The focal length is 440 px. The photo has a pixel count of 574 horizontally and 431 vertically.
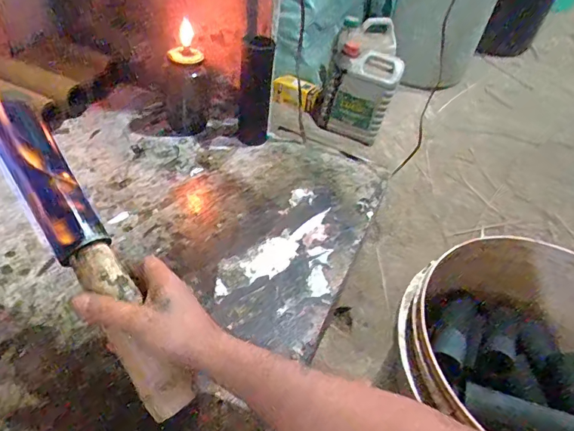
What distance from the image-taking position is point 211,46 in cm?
74.8

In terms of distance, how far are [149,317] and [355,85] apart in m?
0.89

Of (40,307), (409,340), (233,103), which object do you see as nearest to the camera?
(40,307)

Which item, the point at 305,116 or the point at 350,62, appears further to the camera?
the point at 305,116

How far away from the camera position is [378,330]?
3.695ft

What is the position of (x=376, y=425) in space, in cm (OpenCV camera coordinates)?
(7.6, 17.7, 37.2)

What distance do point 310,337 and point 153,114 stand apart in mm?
517

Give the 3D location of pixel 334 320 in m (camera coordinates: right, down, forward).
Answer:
(0.120, 0.269, 1.120)

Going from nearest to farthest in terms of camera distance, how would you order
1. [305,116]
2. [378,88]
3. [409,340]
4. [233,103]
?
[409,340] < [233,103] < [378,88] < [305,116]

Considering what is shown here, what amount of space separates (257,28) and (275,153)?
213 millimetres

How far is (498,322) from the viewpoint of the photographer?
0.73 m

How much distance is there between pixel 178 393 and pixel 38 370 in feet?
0.55

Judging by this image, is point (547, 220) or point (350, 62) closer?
point (350, 62)

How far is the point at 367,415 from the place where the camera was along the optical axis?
1.227 feet

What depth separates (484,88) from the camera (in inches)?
52.91

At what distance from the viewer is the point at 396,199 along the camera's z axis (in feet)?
4.14

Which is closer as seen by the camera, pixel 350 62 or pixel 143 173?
pixel 143 173

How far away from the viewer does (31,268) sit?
54.3 centimetres

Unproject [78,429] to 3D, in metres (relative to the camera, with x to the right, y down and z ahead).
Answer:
(-0.198, 0.203, 0.416)

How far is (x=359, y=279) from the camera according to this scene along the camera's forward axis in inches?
45.47

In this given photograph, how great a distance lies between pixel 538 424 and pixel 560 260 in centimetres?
25.8

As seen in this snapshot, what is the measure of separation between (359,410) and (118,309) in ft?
0.75

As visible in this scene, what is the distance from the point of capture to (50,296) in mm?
515
